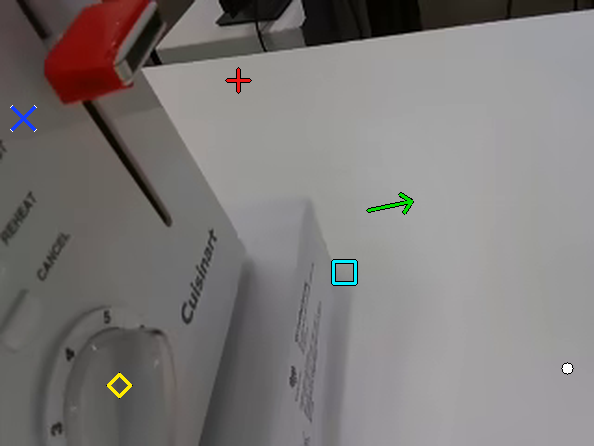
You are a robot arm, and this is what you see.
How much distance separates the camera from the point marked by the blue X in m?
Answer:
0.138
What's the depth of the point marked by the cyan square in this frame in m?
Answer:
0.315
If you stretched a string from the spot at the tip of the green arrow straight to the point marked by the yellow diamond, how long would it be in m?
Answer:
0.228
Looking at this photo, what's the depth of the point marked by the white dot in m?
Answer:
0.241
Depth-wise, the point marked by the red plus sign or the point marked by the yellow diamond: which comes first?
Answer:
point marked by the yellow diamond
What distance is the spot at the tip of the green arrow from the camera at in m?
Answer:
0.339
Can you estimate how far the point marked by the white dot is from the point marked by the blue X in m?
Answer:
0.226
